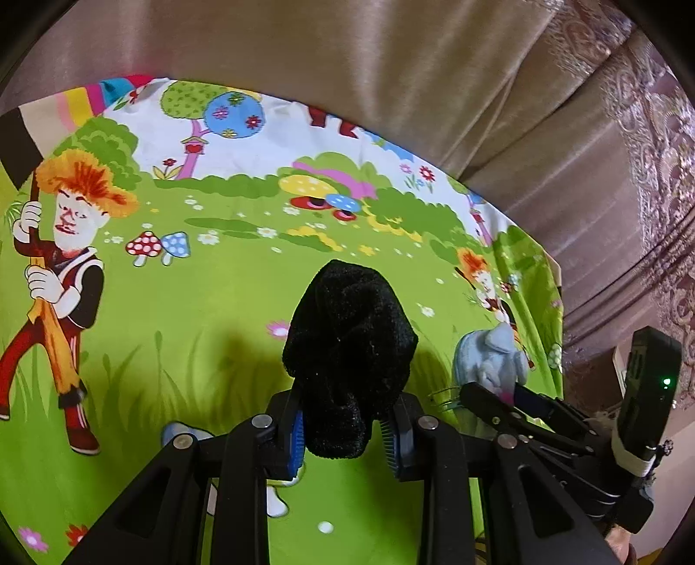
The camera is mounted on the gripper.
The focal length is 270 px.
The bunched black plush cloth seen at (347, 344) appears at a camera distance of 9.5 cm.
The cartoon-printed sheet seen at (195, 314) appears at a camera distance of 18.7 cm.
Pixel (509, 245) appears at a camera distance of 51.3 cm.
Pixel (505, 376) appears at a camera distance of 18.2 cm.
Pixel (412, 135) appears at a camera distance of 44.2 cm.
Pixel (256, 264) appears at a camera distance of 23.9 cm.
